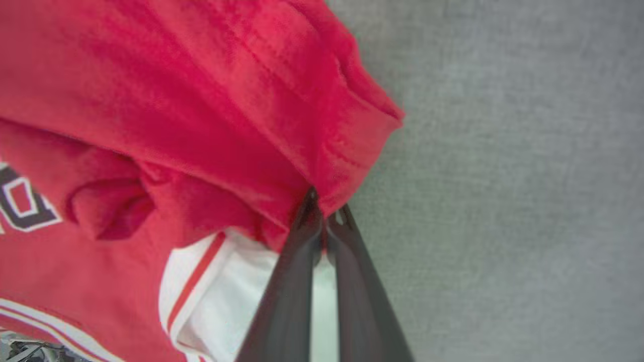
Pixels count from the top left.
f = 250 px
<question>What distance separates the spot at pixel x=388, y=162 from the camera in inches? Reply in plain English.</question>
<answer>I'd estimate 3.8 inches.</answer>
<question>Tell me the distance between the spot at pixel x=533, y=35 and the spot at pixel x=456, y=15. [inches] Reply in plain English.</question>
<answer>1.1 inches</answer>
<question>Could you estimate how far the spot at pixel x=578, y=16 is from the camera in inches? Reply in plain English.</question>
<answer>Close to 3.1 inches.</answer>
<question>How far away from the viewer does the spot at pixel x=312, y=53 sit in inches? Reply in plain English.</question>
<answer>The camera is 3.2 inches from the spot at pixel x=312, y=53.</answer>
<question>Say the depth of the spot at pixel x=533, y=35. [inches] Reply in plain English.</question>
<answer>Estimated at 3.2 inches.</answer>
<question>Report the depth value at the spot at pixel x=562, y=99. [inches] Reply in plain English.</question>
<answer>I'd say 3.5 inches.</answer>
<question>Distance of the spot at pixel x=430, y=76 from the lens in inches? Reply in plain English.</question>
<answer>I'd estimate 3.4 inches.</answer>
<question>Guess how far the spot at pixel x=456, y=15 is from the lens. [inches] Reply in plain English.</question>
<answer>3.1 inches or so.</answer>
